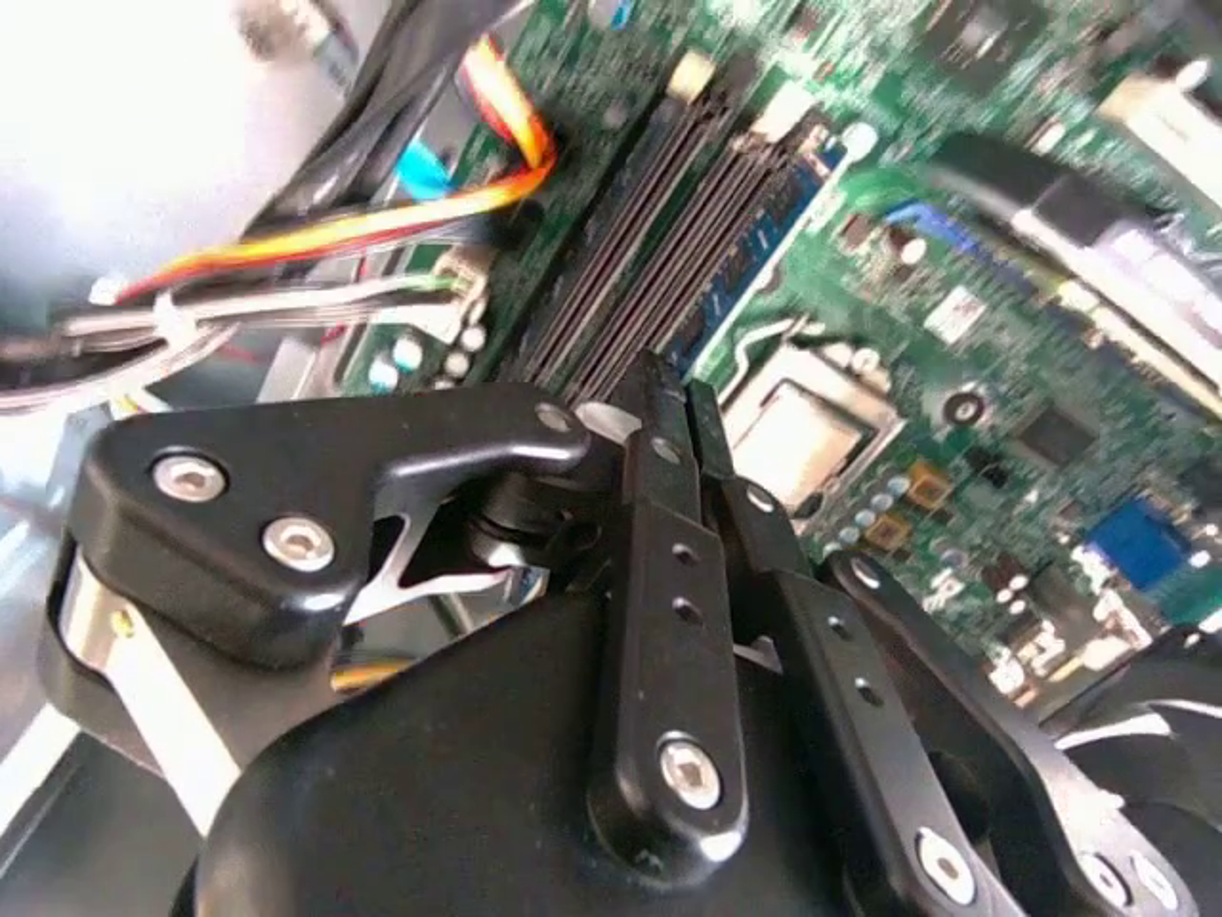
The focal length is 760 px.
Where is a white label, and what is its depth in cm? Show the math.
Pixel: (961, 310)
Endpoints: (938, 335), (972, 297)
Apparent size = sqrt((972 - 938)^2 + (335 - 297)^2) = 51 px
Physical size ≈ 1.3 cm
Depth = focal length * physical size / apparent size = 760 * 1.3 / 51 = 19.4 cm
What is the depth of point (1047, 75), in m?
0.172
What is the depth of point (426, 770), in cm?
6.2
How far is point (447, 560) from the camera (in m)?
0.111
